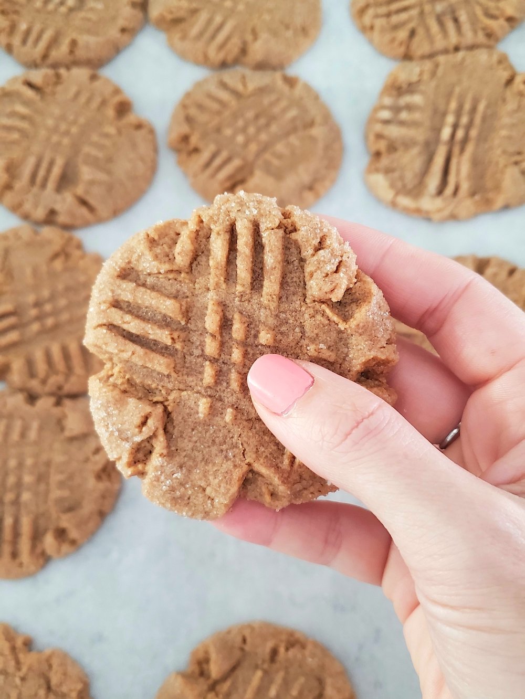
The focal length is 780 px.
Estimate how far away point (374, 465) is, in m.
0.157
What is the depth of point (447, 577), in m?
0.157
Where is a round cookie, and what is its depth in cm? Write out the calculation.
Position in the image: (214, 343)
Endpoints: (144, 491), (309, 214)
Span in pixels = sqrt((309 - 144)**2 + (491 - 214)**2) = 322 px
True span ~ 7.6 cm
Distance from the camera = focal length * true span / span in pixels = 780 * 7.6 / 322 = 18.4 cm
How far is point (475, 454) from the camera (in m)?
0.207
